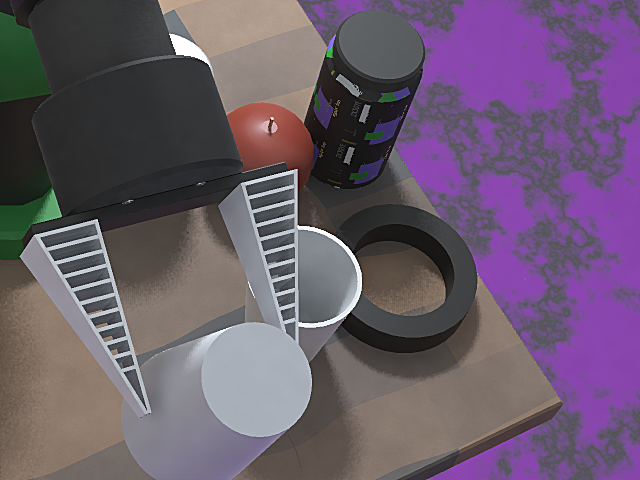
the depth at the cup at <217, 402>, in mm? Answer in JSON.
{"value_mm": 612}

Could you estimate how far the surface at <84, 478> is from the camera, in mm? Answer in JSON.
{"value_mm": 999}

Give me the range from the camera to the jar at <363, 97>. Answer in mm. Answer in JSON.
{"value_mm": 1058}

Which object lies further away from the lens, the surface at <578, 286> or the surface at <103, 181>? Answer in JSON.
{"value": "surface at <578, 286>"}

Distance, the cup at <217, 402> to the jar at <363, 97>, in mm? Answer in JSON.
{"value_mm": 480}

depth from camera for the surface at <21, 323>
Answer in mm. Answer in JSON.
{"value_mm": 1048}

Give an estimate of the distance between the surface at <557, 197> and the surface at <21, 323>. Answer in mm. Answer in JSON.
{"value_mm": 1183}

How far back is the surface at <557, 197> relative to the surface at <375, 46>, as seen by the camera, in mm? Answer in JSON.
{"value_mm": 1043}

